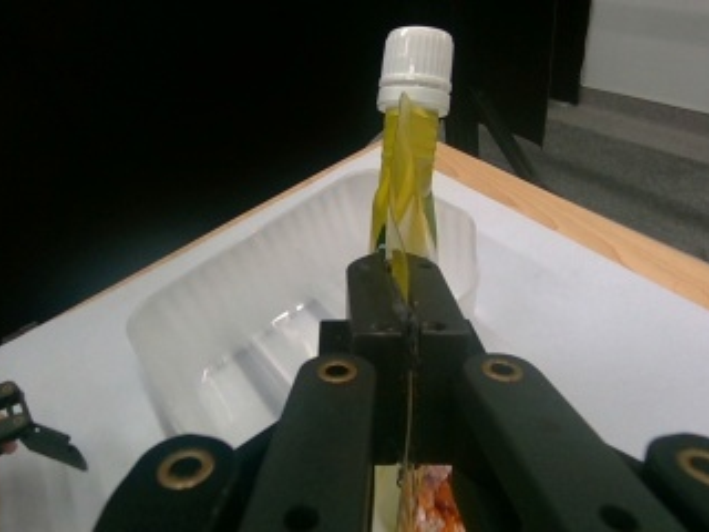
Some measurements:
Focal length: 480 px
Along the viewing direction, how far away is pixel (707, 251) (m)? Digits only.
1.211
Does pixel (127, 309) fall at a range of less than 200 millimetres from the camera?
Nope.
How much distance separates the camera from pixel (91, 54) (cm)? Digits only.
104.2
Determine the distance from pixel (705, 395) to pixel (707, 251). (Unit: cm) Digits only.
112.8
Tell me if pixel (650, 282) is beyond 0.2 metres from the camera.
Yep.
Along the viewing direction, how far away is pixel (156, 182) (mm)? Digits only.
1277
